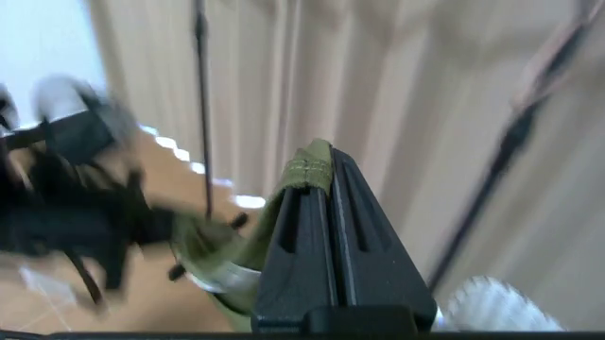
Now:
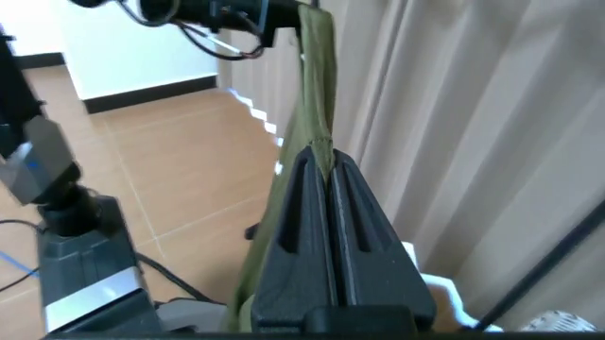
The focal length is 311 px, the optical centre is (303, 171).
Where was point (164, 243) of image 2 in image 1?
[68, 311]
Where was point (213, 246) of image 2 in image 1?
[132, 298]
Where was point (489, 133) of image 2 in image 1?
[390, 127]
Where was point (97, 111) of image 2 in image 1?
out of view
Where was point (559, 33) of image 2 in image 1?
[428, 30]
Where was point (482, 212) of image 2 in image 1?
[400, 201]
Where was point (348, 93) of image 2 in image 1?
[254, 107]
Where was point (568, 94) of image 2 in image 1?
[446, 83]
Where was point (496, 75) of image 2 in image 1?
[386, 72]
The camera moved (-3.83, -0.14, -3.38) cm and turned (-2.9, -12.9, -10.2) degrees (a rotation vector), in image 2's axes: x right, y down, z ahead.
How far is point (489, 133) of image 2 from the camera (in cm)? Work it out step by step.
Same point in image 1: (390, 127)
Lens distortion: small
With the camera's turn undone = (390, 127) rotated by (2.9, 12.9, 10.2) degrees = (482, 130)
Disparity in x = 482 - 489 = -7 px, too small to triangulate
Depth by eye ≈ 79.6 cm
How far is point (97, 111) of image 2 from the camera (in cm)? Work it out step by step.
Same point in image 1: out of view, so can't triangulate
Depth by eye ≈ 169.6 cm
